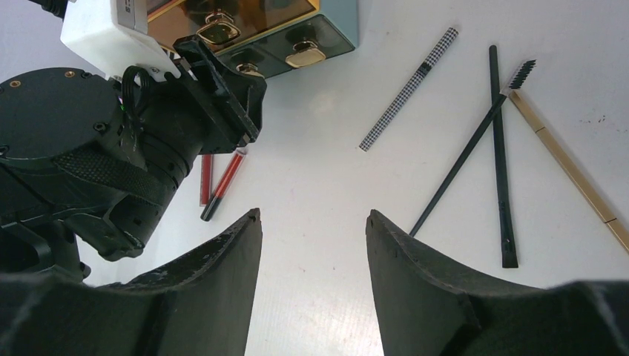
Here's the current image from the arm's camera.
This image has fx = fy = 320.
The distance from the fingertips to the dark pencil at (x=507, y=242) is 0.167 m.
